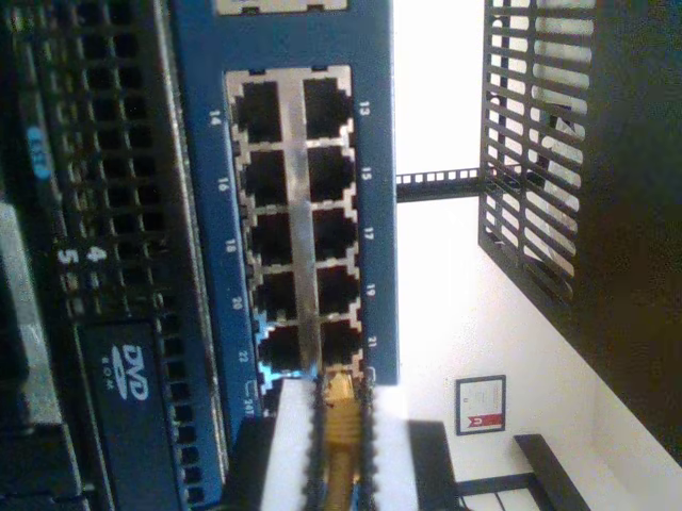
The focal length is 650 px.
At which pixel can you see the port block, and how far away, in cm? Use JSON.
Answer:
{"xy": [293, 228], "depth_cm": 14.6}

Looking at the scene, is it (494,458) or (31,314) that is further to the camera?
(494,458)

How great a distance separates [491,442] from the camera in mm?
4590

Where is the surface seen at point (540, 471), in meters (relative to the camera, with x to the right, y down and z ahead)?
(1.280, 1.452, 4.358)

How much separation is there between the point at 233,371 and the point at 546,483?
456.2cm

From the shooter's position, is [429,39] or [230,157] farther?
[429,39]

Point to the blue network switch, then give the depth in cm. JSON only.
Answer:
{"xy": [204, 213], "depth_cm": 14.1}

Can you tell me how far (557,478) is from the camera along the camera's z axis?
4.296 meters

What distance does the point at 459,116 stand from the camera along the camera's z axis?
214.2cm

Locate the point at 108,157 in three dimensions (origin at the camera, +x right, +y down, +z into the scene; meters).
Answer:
(-0.046, -0.018, 0.125)

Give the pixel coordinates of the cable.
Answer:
(339, 431)

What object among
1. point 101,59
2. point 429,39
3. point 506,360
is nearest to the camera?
point 101,59

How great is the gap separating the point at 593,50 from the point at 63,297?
32.9cm

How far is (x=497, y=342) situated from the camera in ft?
14.031

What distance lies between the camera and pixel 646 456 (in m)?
3.860

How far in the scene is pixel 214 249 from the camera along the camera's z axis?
14.4 cm

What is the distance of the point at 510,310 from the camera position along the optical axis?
4173 mm

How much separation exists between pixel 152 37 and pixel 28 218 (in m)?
0.042

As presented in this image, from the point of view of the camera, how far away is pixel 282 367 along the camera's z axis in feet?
0.521

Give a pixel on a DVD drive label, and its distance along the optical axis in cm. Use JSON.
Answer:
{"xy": [133, 373], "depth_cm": 14.2}

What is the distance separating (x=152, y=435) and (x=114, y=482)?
1.6cm
